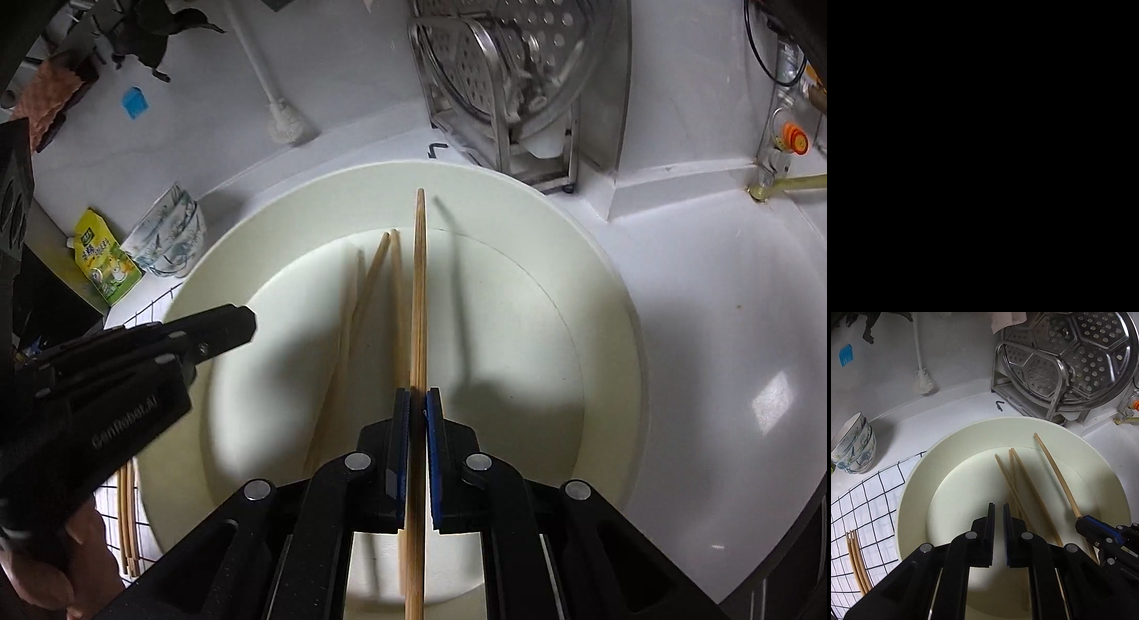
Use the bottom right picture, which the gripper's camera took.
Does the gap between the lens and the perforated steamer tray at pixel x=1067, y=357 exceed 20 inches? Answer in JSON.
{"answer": false}

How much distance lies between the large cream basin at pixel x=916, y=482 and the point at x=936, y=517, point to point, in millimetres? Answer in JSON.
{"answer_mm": 58}

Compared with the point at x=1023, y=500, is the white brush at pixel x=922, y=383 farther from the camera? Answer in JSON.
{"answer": true}

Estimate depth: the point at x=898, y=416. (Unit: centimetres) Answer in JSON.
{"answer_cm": 31.4}

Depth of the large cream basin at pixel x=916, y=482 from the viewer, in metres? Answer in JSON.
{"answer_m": 0.156}

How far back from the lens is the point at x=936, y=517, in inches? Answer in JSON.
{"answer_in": 7.0}

